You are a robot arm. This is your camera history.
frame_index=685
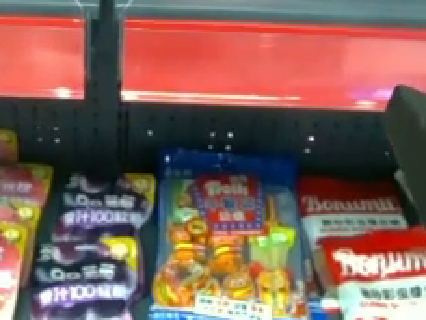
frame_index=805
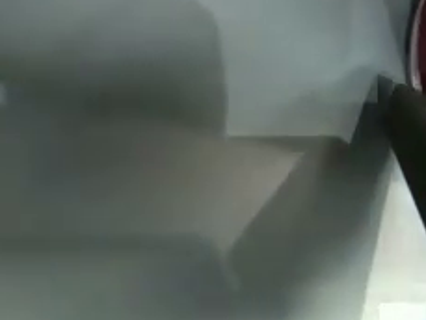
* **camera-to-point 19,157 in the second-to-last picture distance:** 74.0 centimetres
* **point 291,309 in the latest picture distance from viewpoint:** 14.0 centimetres
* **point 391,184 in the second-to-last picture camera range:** 77.5 centimetres
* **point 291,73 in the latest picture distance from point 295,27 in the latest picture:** 1.1 centimetres
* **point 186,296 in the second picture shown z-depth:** 13.6 centimetres
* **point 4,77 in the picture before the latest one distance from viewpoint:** 28.7 centimetres
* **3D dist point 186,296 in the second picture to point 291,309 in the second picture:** 2.3 centimetres
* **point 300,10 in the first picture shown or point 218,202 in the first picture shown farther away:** Point 218,202 in the first picture shown
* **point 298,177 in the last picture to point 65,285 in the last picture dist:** 5.7 centimetres
